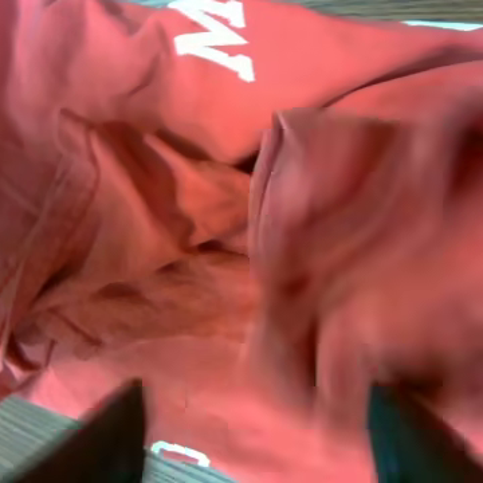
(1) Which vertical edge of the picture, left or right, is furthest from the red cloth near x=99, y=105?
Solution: Right.
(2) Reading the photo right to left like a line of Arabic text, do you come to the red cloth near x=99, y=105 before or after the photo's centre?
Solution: After.
